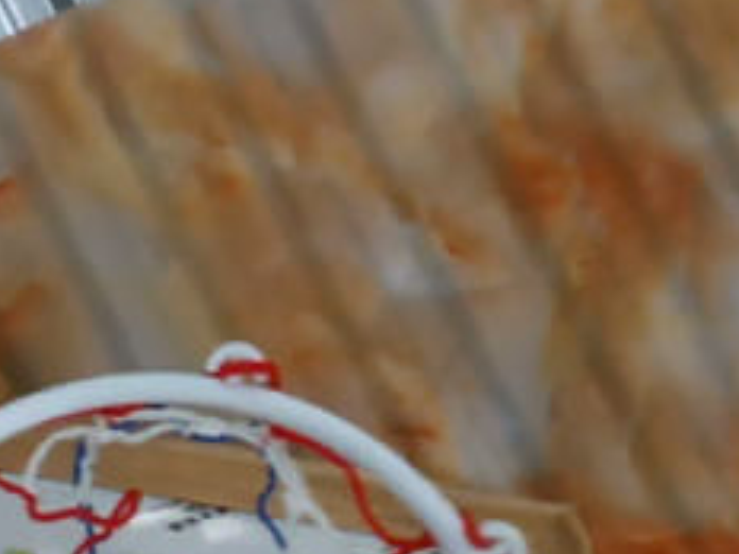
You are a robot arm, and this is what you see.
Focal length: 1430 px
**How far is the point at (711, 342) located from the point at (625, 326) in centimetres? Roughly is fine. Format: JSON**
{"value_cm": 3}

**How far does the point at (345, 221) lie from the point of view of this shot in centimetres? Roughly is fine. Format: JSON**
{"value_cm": 54}

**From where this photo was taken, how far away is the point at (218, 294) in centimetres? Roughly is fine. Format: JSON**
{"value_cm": 54}

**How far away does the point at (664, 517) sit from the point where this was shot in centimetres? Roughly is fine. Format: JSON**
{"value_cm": 56}

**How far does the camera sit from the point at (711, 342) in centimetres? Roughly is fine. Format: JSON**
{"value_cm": 56}

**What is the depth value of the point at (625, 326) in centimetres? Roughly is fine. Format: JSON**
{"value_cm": 56}

